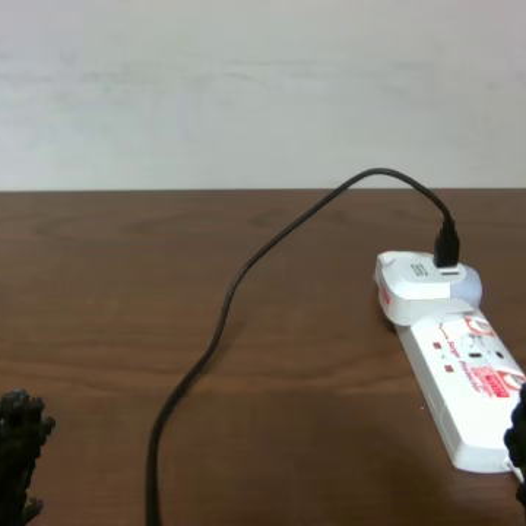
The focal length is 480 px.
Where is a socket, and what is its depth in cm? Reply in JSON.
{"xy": [462, 364], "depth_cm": 30.8}
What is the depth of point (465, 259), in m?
0.465
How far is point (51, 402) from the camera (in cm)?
31.2
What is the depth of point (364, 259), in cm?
45.8
